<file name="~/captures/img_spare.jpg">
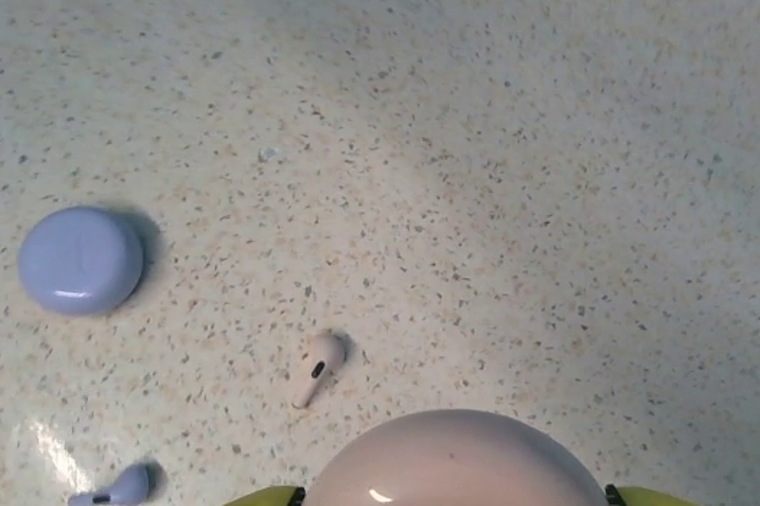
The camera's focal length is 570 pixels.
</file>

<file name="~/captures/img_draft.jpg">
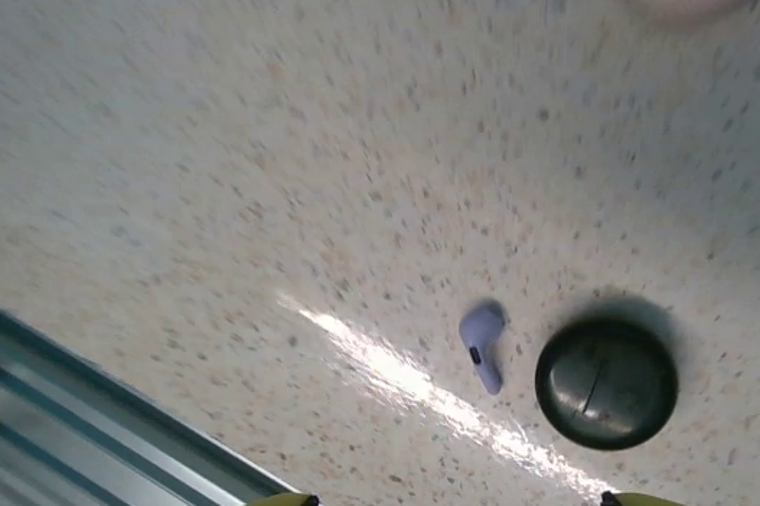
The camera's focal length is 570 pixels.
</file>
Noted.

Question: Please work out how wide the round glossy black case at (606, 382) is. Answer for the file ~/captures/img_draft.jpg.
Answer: 4.7 cm

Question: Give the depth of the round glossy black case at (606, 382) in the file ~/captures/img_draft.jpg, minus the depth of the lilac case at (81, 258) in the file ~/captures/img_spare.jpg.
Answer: -4.6 cm

